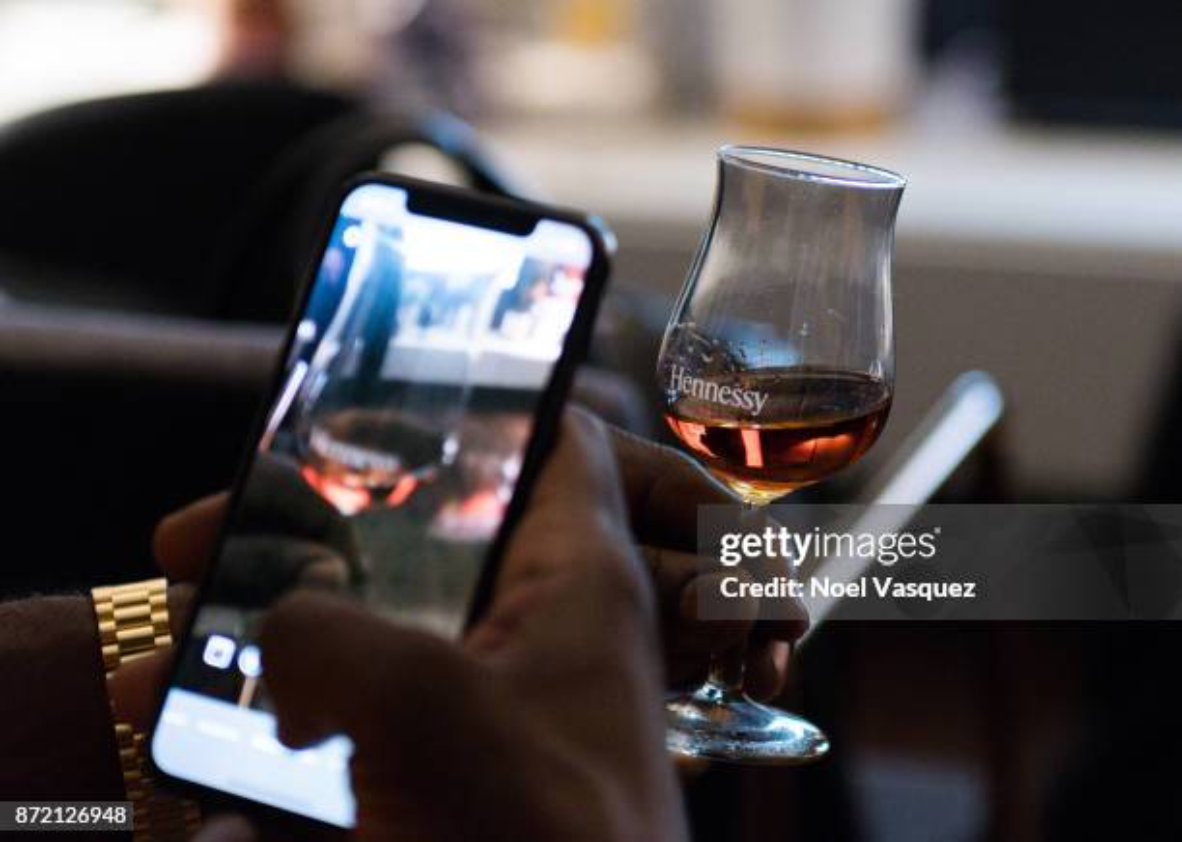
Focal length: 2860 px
Q: Tell me the distance between the smartphone @ (383,460) and the snifter glass @ (779,379). No need to be exact.
A: around 105 mm
Q: which one is more distant the point at (176,437) or the snifter glass @ (779,379)
A: the point at (176,437)
Q: The point at (80,526) or the smartphone @ (383,460): which one is farther away from the camera?
A: the point at (80,526)
Q: How far back from the lens is the point at (526,603)? No need to be exact.
A: around 529 mm
Q: The point at (615,642) — depth? No need to be exact.
A: around 526 mm
